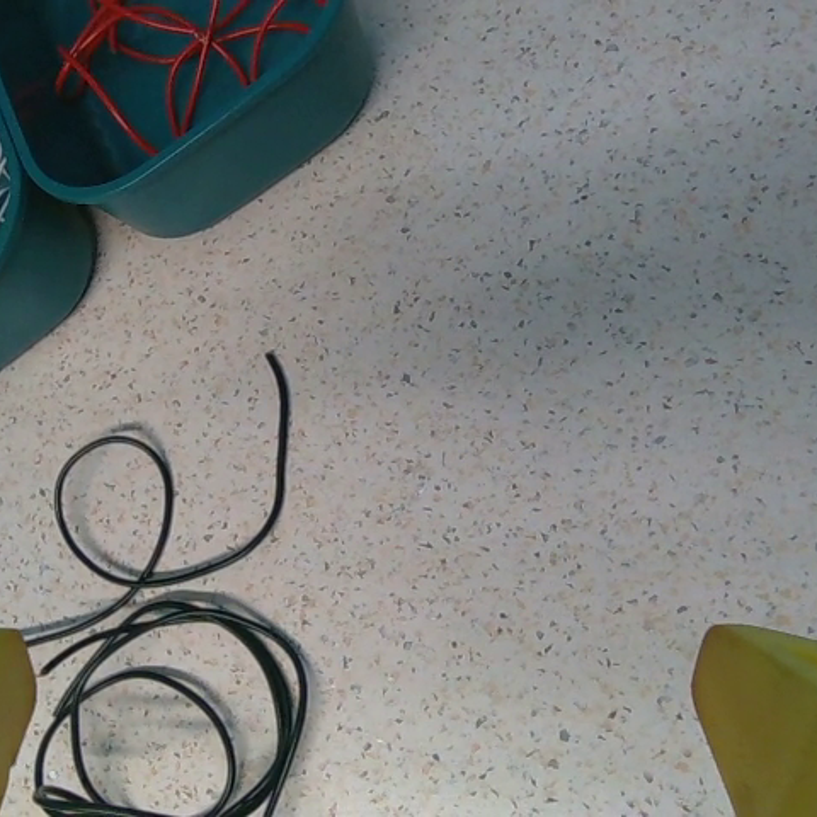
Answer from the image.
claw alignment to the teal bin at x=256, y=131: 4cm to the left, 6cm up.
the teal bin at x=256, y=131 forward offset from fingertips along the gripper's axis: 23cm.
